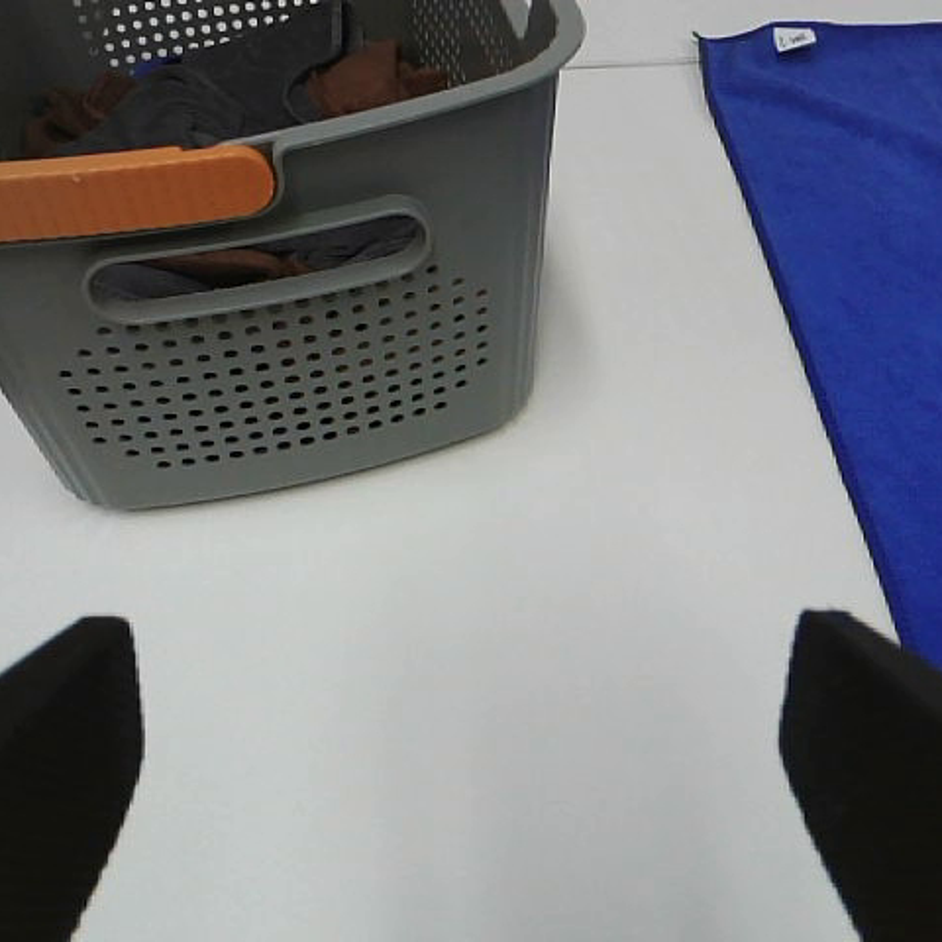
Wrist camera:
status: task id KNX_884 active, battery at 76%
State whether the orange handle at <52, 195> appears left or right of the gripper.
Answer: Left.
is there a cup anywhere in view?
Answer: no, there isn't
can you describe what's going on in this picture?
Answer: a grey plastic basket with an orange handle sits on a white surface, with dark grey and brown cloths inside it. a blue cloth with a small white tag lies flat on the right. two black gripper fingers show at the bottom corners, with nothing between them.
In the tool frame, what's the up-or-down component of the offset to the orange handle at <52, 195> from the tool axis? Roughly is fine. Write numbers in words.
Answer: Thirty-three millimetres up.
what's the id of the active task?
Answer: the active task id is KNX_884.
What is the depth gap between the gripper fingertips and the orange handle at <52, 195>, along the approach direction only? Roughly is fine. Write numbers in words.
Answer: Two hundred six millimetres.
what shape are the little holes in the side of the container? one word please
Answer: round
